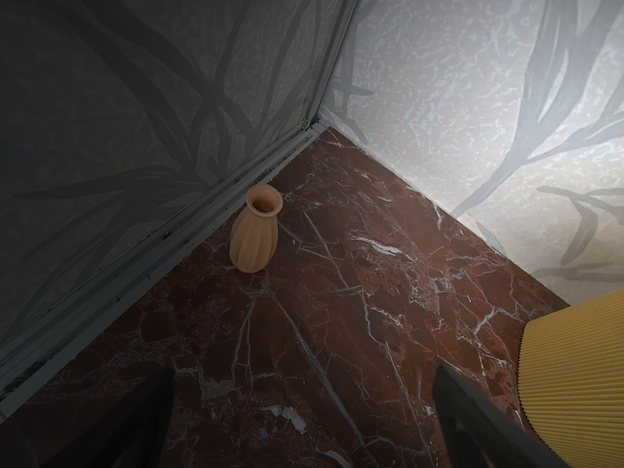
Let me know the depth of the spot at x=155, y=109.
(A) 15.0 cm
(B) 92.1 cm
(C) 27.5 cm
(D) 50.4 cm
C
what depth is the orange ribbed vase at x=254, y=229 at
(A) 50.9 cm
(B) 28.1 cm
B
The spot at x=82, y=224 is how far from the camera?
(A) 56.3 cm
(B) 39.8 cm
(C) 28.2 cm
C
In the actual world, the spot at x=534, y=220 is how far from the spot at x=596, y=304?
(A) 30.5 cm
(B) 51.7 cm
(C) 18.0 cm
C
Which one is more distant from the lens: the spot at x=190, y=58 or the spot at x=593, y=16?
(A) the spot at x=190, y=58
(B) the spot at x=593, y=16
B
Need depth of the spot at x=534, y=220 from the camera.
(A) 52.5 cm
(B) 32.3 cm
A
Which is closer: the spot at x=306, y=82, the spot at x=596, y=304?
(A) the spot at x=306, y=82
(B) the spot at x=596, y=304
B
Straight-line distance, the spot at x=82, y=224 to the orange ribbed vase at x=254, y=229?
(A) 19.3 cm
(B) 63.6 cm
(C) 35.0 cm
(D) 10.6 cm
A
